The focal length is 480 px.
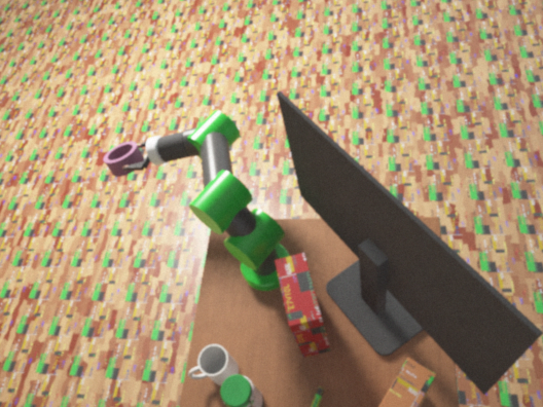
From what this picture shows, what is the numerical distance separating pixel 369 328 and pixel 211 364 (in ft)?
1.225

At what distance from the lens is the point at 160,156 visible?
1263mm

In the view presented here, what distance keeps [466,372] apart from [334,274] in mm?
385

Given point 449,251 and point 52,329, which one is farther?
point 52,329

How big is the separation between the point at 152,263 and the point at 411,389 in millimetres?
1663

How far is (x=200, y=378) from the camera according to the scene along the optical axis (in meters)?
1.079

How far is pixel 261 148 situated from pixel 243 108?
33.0 cm

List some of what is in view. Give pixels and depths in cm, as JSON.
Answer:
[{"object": "jar", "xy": [242, 396], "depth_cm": 94.3}, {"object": "monitor", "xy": [402, 265], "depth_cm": 84.9}]

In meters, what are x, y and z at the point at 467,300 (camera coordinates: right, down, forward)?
(0.283, 0.140, 0.703)

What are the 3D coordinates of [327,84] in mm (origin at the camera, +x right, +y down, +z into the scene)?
(315, -669, 2724)

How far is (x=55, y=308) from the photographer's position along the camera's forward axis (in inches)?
88.98

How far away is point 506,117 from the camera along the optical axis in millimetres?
2386

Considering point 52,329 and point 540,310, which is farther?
point 52,329

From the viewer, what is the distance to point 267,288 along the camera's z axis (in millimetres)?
1181

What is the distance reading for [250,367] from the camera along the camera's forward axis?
110.3 centimetres

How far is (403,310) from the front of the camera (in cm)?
110.3

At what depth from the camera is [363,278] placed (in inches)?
39.91
